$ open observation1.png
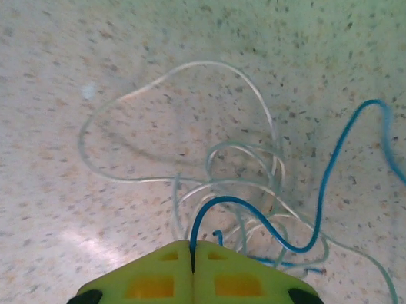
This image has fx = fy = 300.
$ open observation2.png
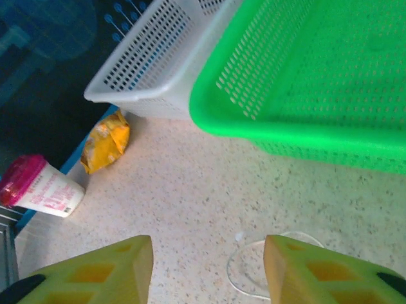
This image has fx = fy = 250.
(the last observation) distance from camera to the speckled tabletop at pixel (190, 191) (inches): 13
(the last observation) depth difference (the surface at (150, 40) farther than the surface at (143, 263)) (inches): 17
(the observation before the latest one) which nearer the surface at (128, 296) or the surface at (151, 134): surface at (128, 296)
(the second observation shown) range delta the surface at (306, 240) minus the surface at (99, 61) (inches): -16
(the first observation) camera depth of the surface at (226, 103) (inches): 6
